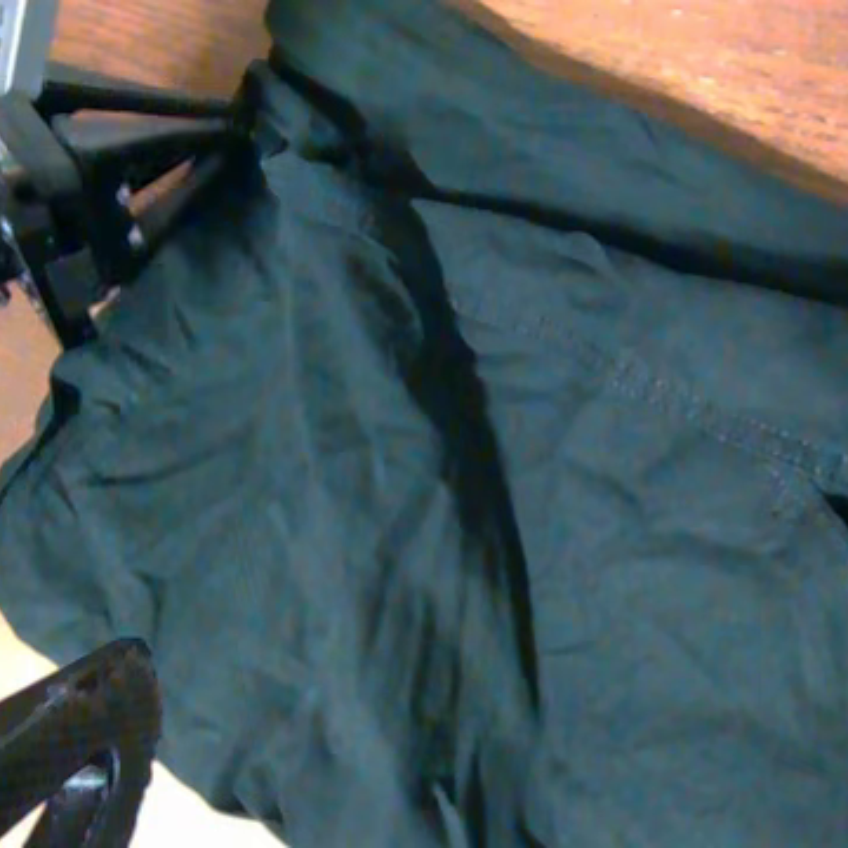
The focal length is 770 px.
what's the side-to-side gap from the fingers to the cloth seen at (677,519)
In m, please. 0.048 right
